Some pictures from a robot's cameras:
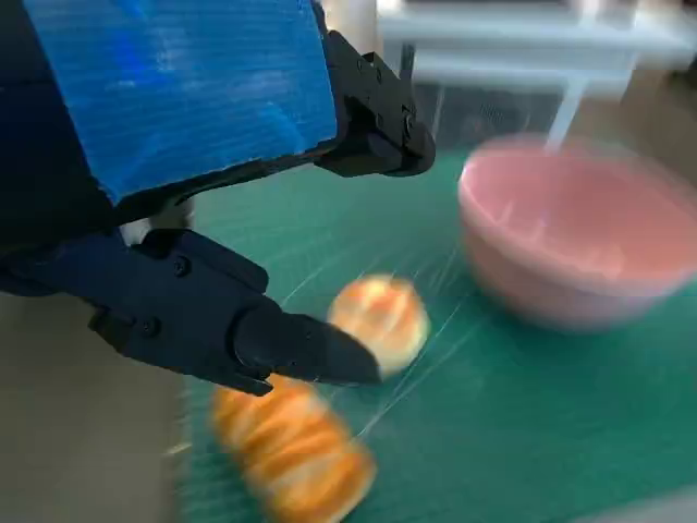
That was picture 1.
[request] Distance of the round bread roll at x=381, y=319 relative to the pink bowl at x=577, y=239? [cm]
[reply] 23.5 cm.
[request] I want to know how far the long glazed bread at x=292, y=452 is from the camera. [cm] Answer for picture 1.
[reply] 24.2 cm.
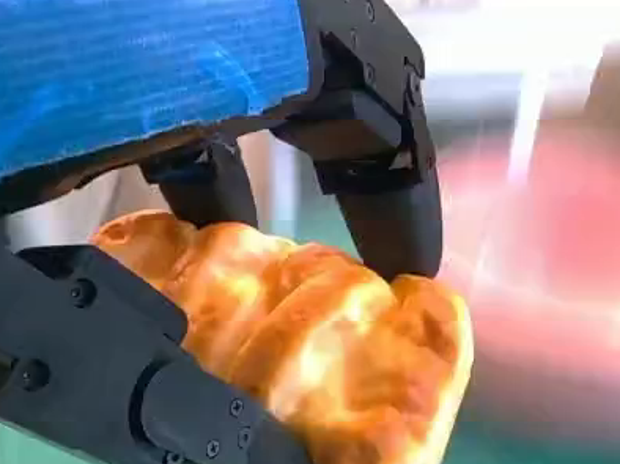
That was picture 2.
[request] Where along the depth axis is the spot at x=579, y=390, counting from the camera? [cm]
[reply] 28.0 cm.
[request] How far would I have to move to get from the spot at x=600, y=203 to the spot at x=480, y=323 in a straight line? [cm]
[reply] 15.2 cm.
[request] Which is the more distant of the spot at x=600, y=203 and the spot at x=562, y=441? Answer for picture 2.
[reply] The spot at x=600, y=203.
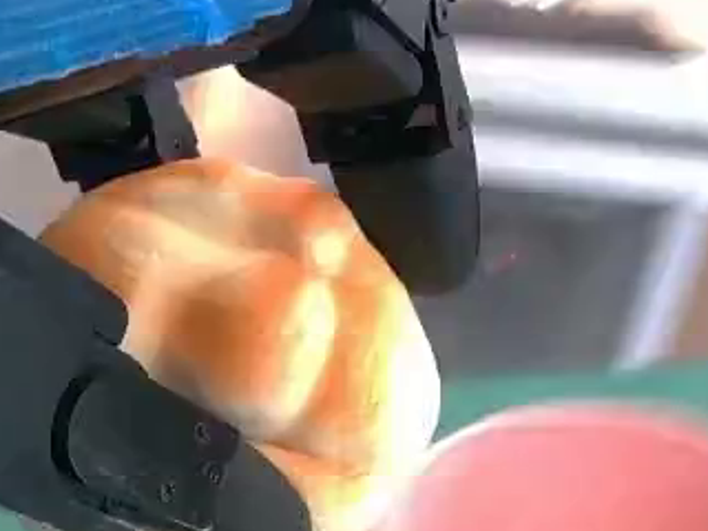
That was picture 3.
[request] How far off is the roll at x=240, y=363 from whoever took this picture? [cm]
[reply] 11.5 cm.
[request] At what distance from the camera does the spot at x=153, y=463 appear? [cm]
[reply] 9.8 cm.
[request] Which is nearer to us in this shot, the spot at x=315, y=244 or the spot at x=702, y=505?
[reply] The spot at x=315, y=244.
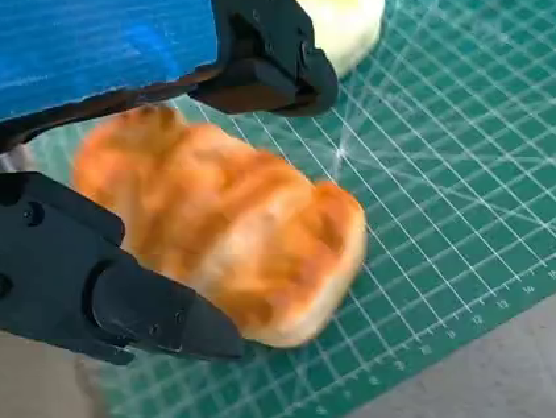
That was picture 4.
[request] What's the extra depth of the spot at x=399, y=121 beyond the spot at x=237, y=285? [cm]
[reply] 6.7 cm.
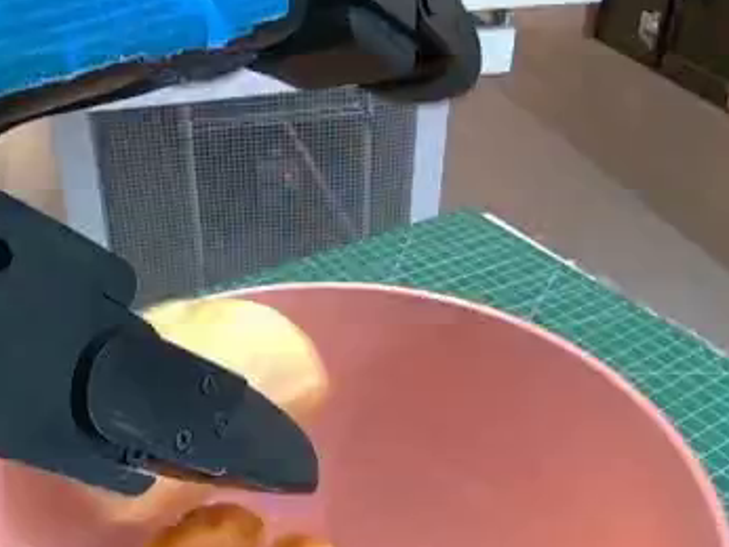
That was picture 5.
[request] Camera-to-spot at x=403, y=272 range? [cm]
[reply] 48.4 cm.
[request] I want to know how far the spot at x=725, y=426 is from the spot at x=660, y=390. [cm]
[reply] 3.2 cm.
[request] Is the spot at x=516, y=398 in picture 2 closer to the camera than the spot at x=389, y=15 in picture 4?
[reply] Nope.
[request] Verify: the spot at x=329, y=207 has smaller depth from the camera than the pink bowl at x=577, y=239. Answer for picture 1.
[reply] Nope.
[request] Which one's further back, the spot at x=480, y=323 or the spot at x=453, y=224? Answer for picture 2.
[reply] The spot at x=453, y=224.
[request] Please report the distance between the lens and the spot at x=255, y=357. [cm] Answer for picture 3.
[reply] 11.5 cm.
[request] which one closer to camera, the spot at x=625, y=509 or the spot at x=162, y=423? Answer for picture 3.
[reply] The spot at x=162, y=423.
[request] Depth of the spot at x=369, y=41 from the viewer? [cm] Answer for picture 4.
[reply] 22.9 cm.
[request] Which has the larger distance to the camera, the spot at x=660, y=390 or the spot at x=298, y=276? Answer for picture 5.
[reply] The spot at x=298, y=276.
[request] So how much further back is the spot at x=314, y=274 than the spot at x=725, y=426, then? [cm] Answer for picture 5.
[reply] 9.9 cm.
